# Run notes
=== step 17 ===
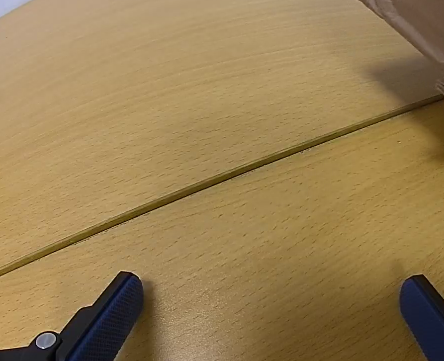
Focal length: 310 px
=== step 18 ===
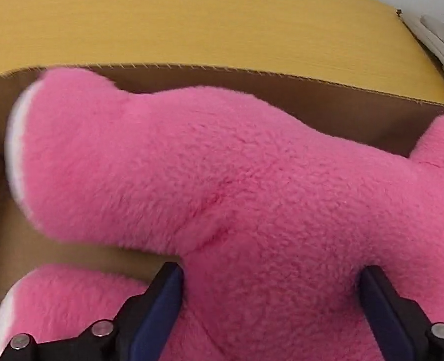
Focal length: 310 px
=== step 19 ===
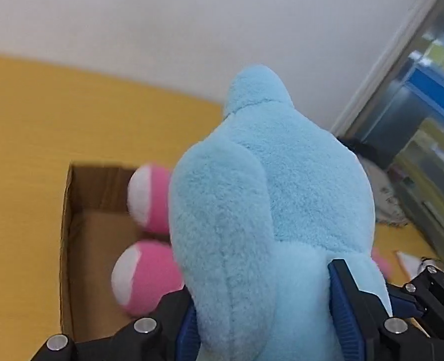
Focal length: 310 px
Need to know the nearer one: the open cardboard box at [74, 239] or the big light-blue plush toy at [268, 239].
the big light-blue plush toy

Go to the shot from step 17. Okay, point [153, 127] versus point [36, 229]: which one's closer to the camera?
point [36, 229]

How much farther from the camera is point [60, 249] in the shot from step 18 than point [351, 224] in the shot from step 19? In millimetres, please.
78 mm

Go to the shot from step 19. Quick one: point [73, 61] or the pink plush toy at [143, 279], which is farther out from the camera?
point [73, 61]

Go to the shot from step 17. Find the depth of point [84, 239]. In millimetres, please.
approx. 157 mm

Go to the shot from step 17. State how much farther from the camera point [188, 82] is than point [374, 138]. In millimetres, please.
approx. 41 mm

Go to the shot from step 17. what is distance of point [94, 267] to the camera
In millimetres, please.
approx. 147 mm

